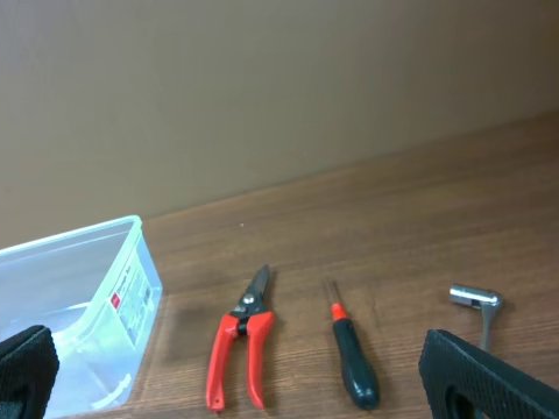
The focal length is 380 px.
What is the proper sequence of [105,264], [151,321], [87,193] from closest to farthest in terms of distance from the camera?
[151,321], [105,264], [87,193]

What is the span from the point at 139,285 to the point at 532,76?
61.4cm

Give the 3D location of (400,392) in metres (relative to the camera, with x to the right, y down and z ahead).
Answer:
(0.083, 0.128, 0.273)

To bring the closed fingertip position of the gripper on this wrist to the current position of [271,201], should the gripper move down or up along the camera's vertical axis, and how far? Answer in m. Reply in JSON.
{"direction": "up", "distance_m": 0.046}

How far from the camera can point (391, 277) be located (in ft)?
1.24

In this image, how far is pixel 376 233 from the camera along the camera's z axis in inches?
17.58

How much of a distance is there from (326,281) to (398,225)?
0.391 feet

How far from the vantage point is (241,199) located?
0.62m

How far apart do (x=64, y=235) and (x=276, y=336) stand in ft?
0.87

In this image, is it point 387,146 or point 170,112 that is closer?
point 170,112

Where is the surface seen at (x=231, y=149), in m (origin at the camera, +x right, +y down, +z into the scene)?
(-0.079, -0.096, 0.603)

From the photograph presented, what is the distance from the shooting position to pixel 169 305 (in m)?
0.42

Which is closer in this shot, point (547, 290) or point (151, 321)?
point (547, 290)

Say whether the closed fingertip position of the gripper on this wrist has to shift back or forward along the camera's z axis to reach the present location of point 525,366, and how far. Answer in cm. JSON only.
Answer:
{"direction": "forward", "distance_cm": 17.7}

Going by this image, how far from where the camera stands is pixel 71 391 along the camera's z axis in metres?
0.28

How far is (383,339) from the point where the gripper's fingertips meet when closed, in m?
0.25

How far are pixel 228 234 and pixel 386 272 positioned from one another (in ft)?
0.75

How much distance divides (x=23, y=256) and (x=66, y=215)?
25.7cm

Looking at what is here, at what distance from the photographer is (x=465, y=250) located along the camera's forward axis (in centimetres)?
38.6

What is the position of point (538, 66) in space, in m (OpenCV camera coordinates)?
(0.370, -0.205, 0.579)

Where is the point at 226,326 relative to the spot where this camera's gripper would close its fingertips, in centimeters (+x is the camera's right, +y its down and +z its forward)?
(-3.9, 7.4, 25.3)

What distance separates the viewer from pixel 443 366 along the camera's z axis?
90 millimetres

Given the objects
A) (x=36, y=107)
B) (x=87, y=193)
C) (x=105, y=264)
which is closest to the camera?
(x=105, y=264)

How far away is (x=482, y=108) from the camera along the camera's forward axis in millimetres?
601

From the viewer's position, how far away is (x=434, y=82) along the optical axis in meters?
0.58

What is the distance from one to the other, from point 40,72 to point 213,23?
27.0 centimetres
